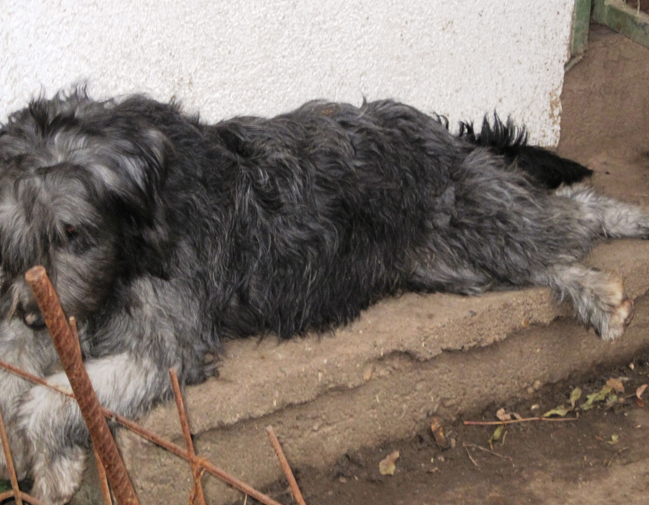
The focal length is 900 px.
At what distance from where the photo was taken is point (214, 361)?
3457mm

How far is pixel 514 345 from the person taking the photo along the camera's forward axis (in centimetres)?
412

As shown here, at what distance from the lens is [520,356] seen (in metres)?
4.17

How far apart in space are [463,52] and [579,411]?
1.99 meters

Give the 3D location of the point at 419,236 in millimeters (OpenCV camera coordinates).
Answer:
(427, -72, 4021)

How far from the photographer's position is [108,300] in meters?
3.25

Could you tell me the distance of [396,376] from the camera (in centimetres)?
377

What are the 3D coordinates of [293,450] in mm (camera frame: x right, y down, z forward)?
(-124, 797, 3612)

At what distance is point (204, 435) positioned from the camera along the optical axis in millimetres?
3325

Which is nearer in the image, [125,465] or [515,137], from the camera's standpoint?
[125,465]

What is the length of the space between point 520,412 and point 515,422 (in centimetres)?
9

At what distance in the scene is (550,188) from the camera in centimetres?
460

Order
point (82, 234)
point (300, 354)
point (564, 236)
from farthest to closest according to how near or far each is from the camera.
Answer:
point (564, 236) > point (300, 354) > point (82, 234)

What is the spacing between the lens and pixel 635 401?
4.28 metres

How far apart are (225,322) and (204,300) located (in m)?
0.17

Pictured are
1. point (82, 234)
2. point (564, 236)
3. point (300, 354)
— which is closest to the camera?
point (82, 234)

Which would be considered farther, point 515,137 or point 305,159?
point 515,137

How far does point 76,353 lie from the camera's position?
150 cm

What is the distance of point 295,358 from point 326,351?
0.44 ft

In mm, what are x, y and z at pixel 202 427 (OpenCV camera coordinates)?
(-438, 628, 3238)

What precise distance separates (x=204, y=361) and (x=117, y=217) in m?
0.67

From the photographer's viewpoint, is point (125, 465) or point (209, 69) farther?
point (209, 69)

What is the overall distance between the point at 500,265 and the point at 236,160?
4.35 feet
